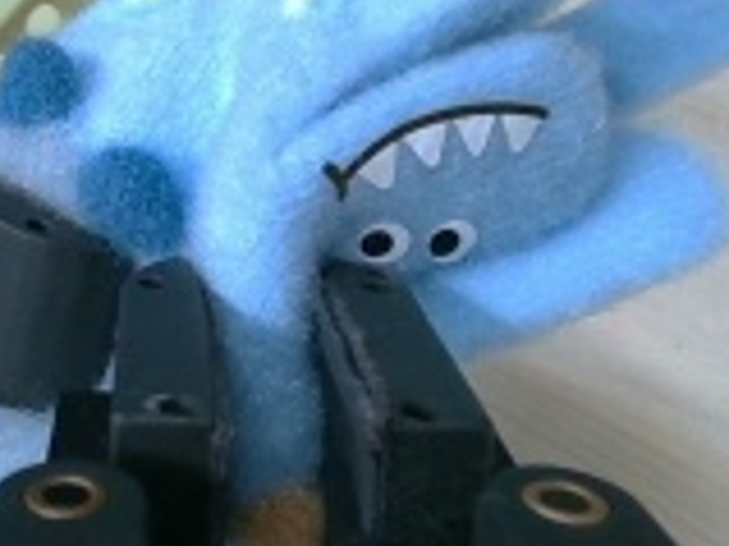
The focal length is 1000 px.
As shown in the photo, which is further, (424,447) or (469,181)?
(469,181)

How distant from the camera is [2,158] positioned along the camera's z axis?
110 mm

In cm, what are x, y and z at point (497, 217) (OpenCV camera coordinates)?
(1.4, -0.6, 11.4)

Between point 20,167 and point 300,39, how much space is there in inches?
1.37

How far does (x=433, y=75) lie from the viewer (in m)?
0.102

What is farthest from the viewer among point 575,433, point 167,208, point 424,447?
point 575,433

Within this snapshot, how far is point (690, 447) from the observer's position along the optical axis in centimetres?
20.9

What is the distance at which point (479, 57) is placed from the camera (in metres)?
0.103

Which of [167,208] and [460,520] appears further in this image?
[167,208]

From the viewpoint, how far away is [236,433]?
3.73 inches

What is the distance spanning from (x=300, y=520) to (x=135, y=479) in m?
0.027

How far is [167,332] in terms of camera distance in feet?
0.284

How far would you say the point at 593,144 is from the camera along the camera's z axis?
0.109 meters

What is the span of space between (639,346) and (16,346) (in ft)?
0.470

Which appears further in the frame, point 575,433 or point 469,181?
point 575,433

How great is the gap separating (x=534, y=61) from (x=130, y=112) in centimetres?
4.5

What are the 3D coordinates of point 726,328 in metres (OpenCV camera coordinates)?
(0.070, 0.011, 0.217)

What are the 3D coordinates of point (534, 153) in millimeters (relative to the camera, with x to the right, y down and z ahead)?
(17, -12, 107)

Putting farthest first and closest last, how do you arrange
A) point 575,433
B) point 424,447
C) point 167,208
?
1. point 575,433
2. point 167,208
3. point 424,447

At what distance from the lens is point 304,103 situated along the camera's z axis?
10.8cm

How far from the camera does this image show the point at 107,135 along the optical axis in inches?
4.39

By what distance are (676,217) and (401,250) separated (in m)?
0.029

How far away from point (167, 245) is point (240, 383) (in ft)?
0.062
